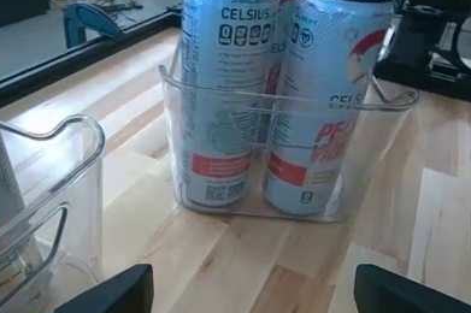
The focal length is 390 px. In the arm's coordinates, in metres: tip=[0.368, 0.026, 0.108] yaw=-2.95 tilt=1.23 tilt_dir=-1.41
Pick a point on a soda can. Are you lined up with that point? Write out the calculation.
Soda can: at (228, 21)
Going straight down, the gripper lands: below the image
Gap right in the image ≈ -0.011 m
Gap up in the image ≈ 0.158 m
Image right, in the arm's axes = (cos(yaw), sin(yaw)) = (cos(-2.95), sin(-2.95)) = (-0.982, -0.190)
Image up, in the arm's axes = (-sin(yaw), cos(yaw)) = (0.190, -0.982)
Move = gap right · image right + gap up · image up = -0.011 · (-0.982, -0.190) + 0.158 · (0.190, -0.982) = (0.041, -0.153) m
New position = tip + move = (0.368, 0.026) + (0.041, -0.153) = (0.409, -0.127) m
Distance to move = √(0.041² + (-0.153)²) = 0.158 m
Lined up (within 0.02 m)? 0.158 ≥ 0.02, so no
